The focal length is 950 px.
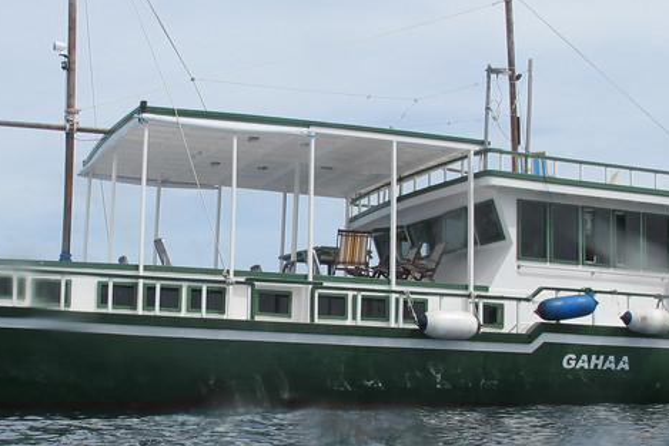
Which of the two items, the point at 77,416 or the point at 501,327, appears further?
the point at 501,327

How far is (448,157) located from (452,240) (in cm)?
174

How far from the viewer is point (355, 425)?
1170 cm

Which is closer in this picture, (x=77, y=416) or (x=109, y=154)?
(x=77, y=416)

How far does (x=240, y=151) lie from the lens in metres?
16.1

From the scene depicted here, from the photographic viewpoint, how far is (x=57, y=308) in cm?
1274

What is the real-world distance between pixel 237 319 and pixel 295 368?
3.82ft

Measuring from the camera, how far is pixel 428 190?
17.7 m

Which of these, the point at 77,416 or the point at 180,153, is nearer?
the point at 77,416

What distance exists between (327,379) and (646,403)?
5942 mm

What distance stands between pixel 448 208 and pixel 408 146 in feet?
7.09

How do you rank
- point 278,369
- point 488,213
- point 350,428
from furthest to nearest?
point 488,213, point 278,369, point 350,428

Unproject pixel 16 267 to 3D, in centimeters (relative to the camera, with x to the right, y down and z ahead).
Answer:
(-442, 61, 1276)

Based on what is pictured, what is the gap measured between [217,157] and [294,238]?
2701 mm

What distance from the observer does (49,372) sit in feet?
41.5

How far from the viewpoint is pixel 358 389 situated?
1435 cm

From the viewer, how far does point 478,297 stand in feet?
51.1

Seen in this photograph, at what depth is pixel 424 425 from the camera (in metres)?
12.1

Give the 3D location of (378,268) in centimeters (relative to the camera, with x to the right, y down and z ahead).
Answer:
(80, 86, 1792)

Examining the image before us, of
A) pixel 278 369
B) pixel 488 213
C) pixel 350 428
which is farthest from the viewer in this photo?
pixel 488 213

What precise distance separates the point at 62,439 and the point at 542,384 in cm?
887

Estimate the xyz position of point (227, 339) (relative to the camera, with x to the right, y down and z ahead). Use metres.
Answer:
(-1.55, 1.69, 13.54)

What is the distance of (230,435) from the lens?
10041 millimetres
